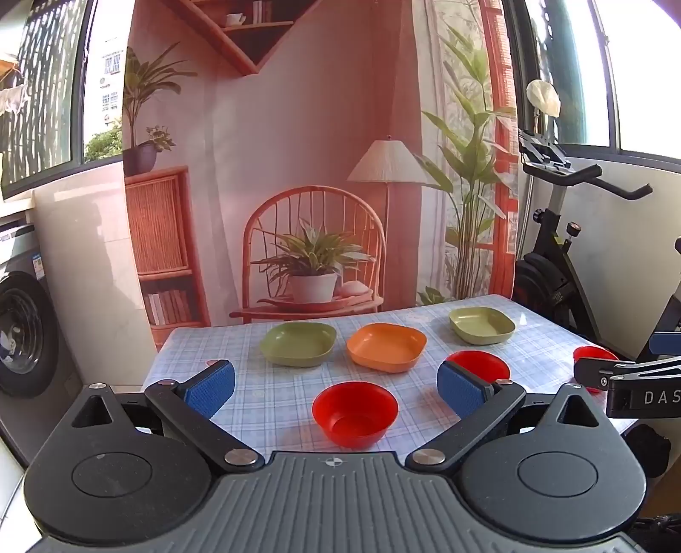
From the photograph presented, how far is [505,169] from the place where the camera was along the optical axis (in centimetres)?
91.7

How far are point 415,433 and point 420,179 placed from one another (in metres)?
0.72

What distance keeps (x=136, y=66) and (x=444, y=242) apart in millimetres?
1107

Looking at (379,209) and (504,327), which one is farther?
(379,209)

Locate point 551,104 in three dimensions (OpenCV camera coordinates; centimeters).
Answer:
(103.0, -86.8, 105.9)

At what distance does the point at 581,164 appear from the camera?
972mm

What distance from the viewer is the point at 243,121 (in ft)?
2.43

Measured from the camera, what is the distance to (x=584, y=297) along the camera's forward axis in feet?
2.73

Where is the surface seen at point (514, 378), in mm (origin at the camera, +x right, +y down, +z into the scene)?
(339, 171, 514)

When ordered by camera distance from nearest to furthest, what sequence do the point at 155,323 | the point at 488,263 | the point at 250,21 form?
1. the point at 250,21
2. the point at 155,323
3. the point at 488,263

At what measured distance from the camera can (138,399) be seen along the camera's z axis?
0.271 feet

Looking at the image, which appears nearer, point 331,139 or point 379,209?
point 331,139

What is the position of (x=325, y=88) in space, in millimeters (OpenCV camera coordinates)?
(-24, -542, 745)

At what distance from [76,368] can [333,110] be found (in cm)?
163.8

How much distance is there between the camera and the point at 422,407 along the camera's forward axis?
0.48 m

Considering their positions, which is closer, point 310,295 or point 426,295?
point 310,295

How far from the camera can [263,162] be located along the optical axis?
2.593ft

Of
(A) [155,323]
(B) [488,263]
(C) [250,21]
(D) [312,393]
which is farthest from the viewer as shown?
(B) [488,263]

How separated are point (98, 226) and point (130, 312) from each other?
393 mm

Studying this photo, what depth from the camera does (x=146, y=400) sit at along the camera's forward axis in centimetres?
8.2

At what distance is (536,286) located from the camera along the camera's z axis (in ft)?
3.41

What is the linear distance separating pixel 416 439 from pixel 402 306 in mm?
648

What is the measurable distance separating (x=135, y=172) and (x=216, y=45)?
424mm
